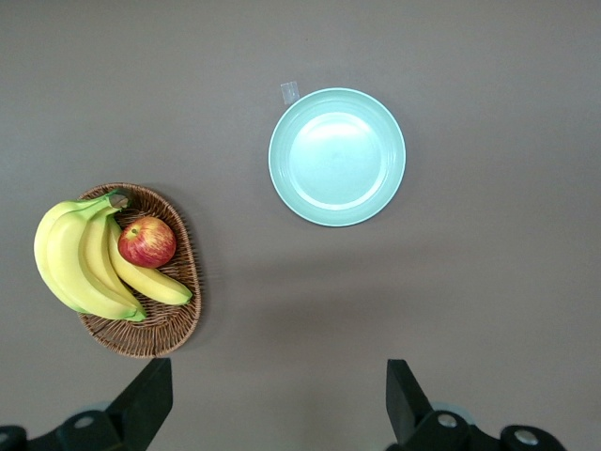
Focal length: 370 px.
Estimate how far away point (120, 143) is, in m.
0.56
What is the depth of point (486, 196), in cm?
54.9
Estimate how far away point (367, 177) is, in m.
0.55
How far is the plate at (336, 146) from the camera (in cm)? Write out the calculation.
Real size ≈ 19.7 cm
Opposite edges: (337, 88), (337, 225)
Size in pixels = 225 - 88 = 137 px
Distance = focal length * real size / size in pixels = 370 * 19.7 / 137 = 53.2 cm
